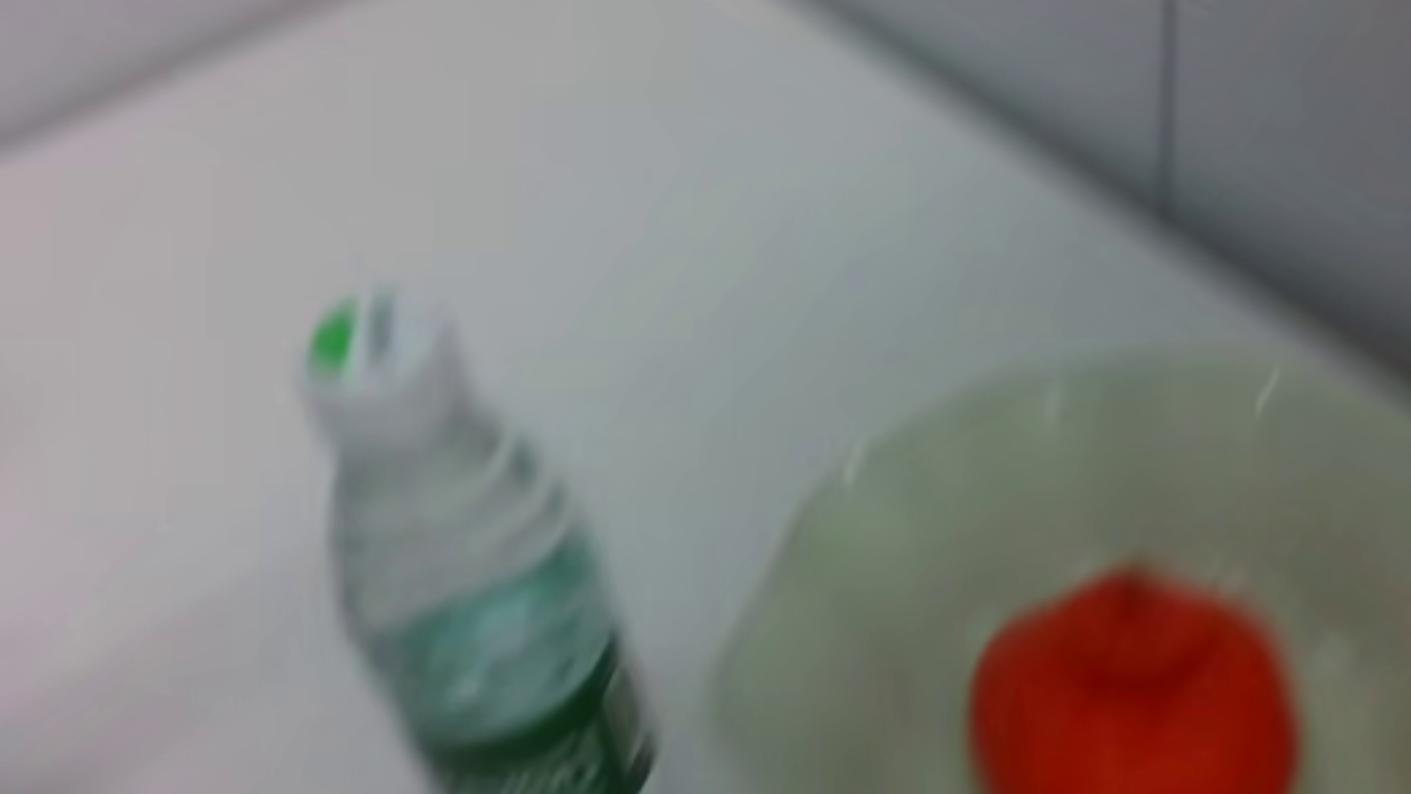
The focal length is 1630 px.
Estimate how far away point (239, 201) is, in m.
0.701
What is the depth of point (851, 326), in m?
0.599
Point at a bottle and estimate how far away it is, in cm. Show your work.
Pixel: (472, 597)
Endpoints: (365, 659), (589, 538)
Size in the image = sqrt((589 - 365)**2 + (659 - 538)**2) = 255 px
Real size ~ 5.7 cm
Distance = focal length * real size / size in the image = 1630 * 5.7 / 255 = 36.4 cm
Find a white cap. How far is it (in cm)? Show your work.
Pixel: (383, 375)
Endpoints: (305, 389), (457, 350)
Size in the image = sqrt((457 - 305)**2 + (389 - 350)**2) = 157 px
Real size ~ 3.1 cm
Distance = focal length * real size / size in the image = 1630 * 3.1 / 157 = 32.2 cm
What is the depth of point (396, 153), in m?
0.711
